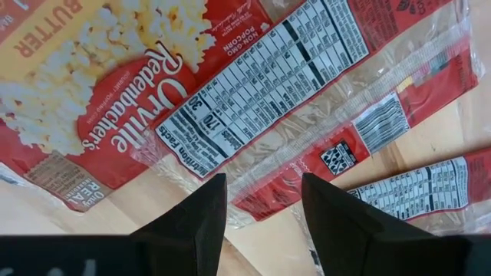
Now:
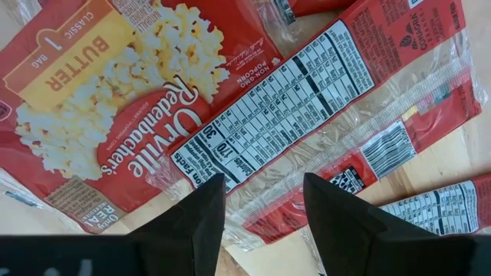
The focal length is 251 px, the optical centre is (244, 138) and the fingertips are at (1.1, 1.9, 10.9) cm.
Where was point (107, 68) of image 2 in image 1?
[82, 32]
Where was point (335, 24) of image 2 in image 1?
out of view
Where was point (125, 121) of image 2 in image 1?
[105, 92]
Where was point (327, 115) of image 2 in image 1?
[318, 85]
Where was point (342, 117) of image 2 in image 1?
[334, 87]
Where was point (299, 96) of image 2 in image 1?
[289, 65]
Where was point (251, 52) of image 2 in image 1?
[238, 16]
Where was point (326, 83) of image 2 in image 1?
[318, 50]
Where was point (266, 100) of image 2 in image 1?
[254, 68]
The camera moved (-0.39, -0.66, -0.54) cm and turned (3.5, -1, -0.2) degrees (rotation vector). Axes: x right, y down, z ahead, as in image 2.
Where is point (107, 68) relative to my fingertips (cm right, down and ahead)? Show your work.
In image 1: (82, 32)
Lens distortion: small
Without the rotation = (82, 32) rotated by (-3.5, 1, 0.2) degrees = (92, 50)
Disparity in y = 50 - 68 = -18 px
Pixels from centre = 50 - 138 = -88 px
Depth = (focal length * move down - pixels from centre * move ahead) / disparity = (251 * (-0.66) - (-88) * (-0.54)) / (-18) = (-165.66 - 47.52) / (-18) = -213.18 / (-18) = 11.8 cm
Right of the camera = (x - centre x) * depth / focal length = (107 - 244) * 11.8 / 251 = -6.4 cm
Down from the camera = (y - centre y) * depth / focal length = (68 - 138) * 11.8 / 251 = -3.3 cm
Offset = (right, down, depth) - fingertips = (-6.4, -3.3, 11.8) - (1.1, 1.9, 10.9) = (-7.5, -5.2, 0.9) cm
Would the fingertips close on that exact spot? no
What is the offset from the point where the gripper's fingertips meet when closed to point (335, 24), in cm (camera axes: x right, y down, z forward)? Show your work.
In image 1: out of view, so can't triangulate
Depth by eye ~ 11.3 cm
Right of the camera = (x - centre x) * depth / focal length = (335 - 244) * 11.3 / 251 = 4.1 cm
Down from the camera = (y - centre y) * depth / focal length = (24 - 138) * 11.3 / 251 = -5.1 cm
Offset = (right, down, depth) - fingertips = (4.1, -5.1, 11.3) - (1.1, 1.9, 10.9) = (3.0, -7.0, 0.4) cm
Would the fingertips close on that exact spot? no
